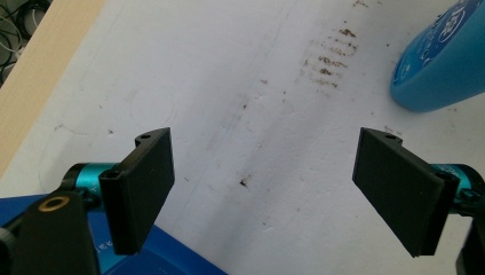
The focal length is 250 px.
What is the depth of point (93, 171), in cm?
8.0
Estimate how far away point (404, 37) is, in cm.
24.0
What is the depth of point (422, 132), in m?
0.23
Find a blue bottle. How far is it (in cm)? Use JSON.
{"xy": [439, 68], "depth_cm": 16.5}
